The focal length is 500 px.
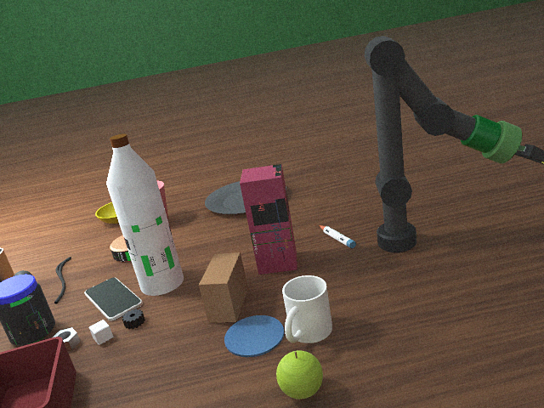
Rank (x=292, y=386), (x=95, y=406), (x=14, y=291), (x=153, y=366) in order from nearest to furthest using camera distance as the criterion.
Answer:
1. (x=292, y=386)
2. (x=95, y=406)
3. (x=153, y=366)
4. (x=14, y=291)

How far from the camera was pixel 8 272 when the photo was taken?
1.086m

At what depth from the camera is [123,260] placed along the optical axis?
3.653 ft

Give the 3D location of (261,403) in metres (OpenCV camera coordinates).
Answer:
(-0.015, 0.272, 0.682)

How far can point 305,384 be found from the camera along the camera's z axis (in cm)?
64.9

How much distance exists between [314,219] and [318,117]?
879 millimetres

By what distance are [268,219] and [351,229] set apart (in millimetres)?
239

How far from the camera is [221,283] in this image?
2.707 ft

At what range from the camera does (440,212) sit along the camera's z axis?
3.580 feet

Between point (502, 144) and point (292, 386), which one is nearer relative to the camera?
point (292, 386)

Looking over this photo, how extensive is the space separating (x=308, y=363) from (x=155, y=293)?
0.418 m

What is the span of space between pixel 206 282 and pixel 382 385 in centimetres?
32.5

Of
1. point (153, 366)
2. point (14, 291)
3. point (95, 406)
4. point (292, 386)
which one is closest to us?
point (292, 386)

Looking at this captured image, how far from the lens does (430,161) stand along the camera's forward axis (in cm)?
135.8

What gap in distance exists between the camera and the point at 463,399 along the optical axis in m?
0.632

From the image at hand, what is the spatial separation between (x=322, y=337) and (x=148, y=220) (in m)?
0.378

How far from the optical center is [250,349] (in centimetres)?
77.9

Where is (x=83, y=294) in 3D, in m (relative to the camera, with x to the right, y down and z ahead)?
(-0.386, 0.185, 1.024)

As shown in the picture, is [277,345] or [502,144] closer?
[277,345]

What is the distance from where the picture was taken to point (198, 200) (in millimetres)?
1384

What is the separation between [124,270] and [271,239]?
358 mm

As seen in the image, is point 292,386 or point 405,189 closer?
point 292,386

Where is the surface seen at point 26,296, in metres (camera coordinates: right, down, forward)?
(-0.427, 0.161, 0.870)
